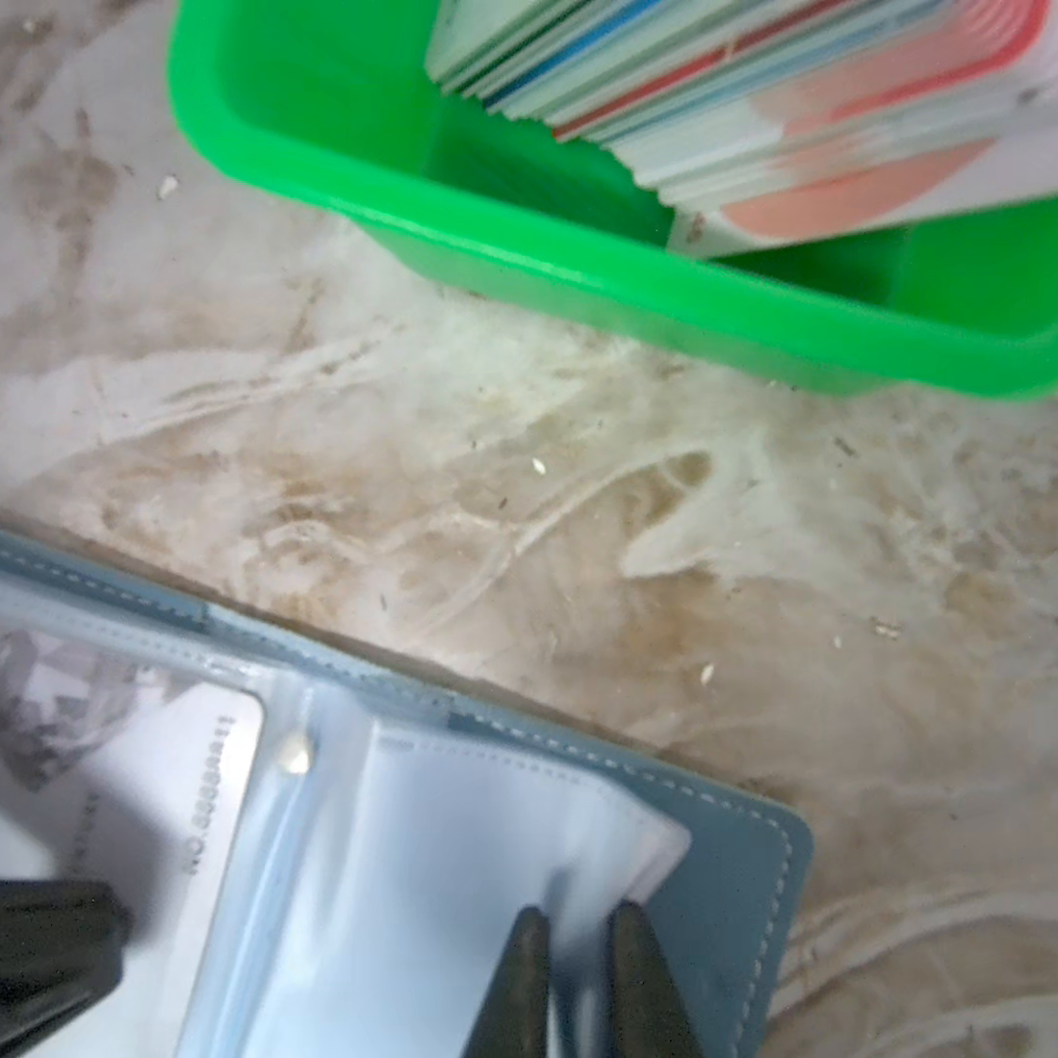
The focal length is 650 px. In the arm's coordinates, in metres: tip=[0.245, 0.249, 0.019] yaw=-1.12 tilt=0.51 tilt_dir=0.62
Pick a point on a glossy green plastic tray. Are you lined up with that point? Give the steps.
Glossy green plastic tray: at (1029, 326)
Going straight down, the gripper lands at: (587, 937)
Offset right in the image ≈ 0.046 m
Offset up in the image ≈ 0.072 m
Image right, in the arm's axes = (cos(yaw), sin(yaw)) = (cos(-1.12), sin(-1.12)) = (0.436, -0.900)
Image up, in the arm's axes = (-sin(yaw), cos(yaw)) = (0.900, 0.436)
Move = offset right × image right + offset up × image up = 0.046 × (0.436, -0.900) + 0.072 × (0.900, 0.436) = (0.085, -0.010) m
New position = tip + move = (0.245, 0.249) + (0.085, -0.010) = (0.330, 0.239) m
Length of the move = √(0.085² + (-0.010)²) = 0.086 m
Lined up (within 0.02 m)? 0.086 ≥ 0.02, so no
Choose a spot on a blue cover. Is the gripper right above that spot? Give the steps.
Blue cover: at (721, 912)
Going straight down, the gripper lands at: (587, 937)
Offset right in the image ≈ 0.020 m
Offset up in the image ≈ 0.002 m
Image right, in the arm's axes = (cos(yaw), sin(yaw)) = (cos(-1.12), sin(-1.12)) = (0.436, -0.900)
Image up, in the arm's axes = (-sin(yaw), cos(yaw)) = (0.900, 0.436)
Move = offset right × image right + offset up × image up = 0.020 × (0.436, -0.900) + 0.002 × (0.900, 0.436) = (0.011, -0.017) m
New position = tip + move = (0.245, 0.249) + (0.011, -0.017) = (0.256, 0.232) m
Length of the move = √(0.011² + (-0.017)²) = 0.02025 m
Lined up (within 0.02 m)? 0.02025 ≥ 0.02, so no
